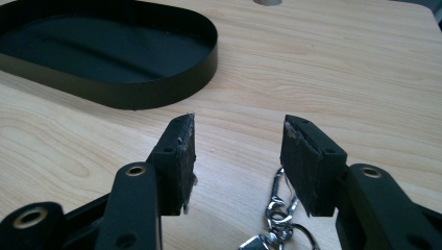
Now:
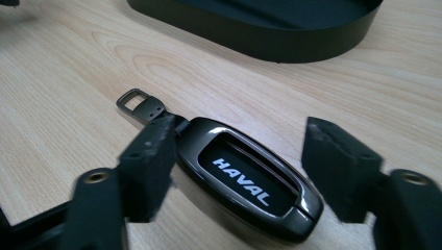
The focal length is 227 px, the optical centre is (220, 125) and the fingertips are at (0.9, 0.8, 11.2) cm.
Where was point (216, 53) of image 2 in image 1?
[76, 107]
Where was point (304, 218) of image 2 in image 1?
out of view
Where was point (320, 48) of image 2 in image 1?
[170, 93]
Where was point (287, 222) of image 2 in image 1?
out of view
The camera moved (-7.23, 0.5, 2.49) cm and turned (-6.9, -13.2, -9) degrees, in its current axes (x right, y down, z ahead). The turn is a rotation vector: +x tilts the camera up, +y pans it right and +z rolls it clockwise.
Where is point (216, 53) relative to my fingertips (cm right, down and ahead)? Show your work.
In image 1: (76, 107)
Lens distortion: small
Corrected for the turn = (76, 107) rotated by (6.9, 13.2, 9) degrees = (145, 66)
Disparity in x = 145 - 216 = -71 px
Pixels from centre = 145 - 220 = -75 px
Depth = (focal length * move right - pixels from centre * move ahead) / disparity = (227 * (-7.23) - (-75) * 2.49) / (-71) = (-1641.21 - (-186.75)) / (-71) = -1454.46 / (-71) = 20.5 cm
Right of the camera = (x - centre x) * depth / focal length = (216 - 220) * 20.5 / 227 = -0.4 cm
Down from the camera = (y - centre y) * depth / focal length = (53 - 125) * 20.5 / 227 = -6.5 cm
Offset = (right, down, depth) - fingertips = (-0.4, -6.5, 20.5) - (0.9, 0.8, 11.2) = (-1.3, -7.3, 9.3) cm
Would the fingertips close on that exact spot? no
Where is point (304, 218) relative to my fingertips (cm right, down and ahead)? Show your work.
In image 1: out of view, so can't triangulate
Depth by eye ~ 10.4 cm
Right of the camera = (x - centre x) * depth / focal length = (304 - 220) * 10.4 / 227 = 3.8 cm
Down from the camera = (y - centre y) * depth / focal length = (218 - 125) * 10.4 / 227 = 4.3 cm
Offset = (right, down, depth) - fingertips = (3.8, 4.3, 10.4) - (0.9, 0.8, 11.2) = (2.9, 3.5, -0.8) cm
Would the fingertips close on that exact spot? no
